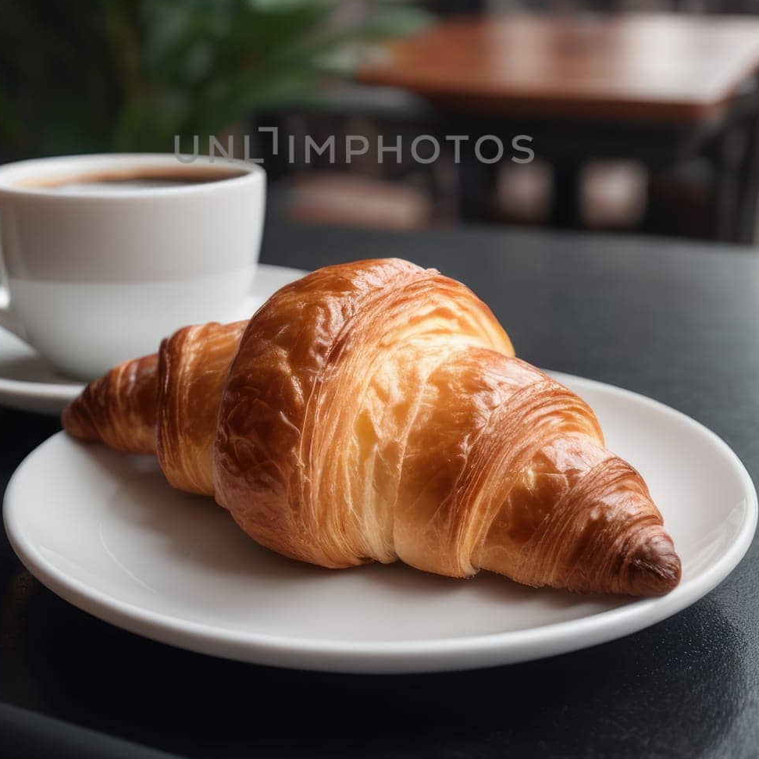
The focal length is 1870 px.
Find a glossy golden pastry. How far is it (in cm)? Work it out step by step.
Position in the image: (388, 439)
Edge pixels: (118, 369), (657, 514)
Size in pixels = sqrt((657 - 118)^2 + (514 - 369)^2) = 558 px
Physical size: about 14.0 cm
Distance = focal length * physical size / size in pixels = 1870 * 14.0 / 558 = 46.9 cm
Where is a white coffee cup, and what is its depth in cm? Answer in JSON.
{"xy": [109, 251], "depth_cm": 59.5}
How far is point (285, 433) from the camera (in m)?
0.462
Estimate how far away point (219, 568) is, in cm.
47.3
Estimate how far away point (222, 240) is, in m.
0.612
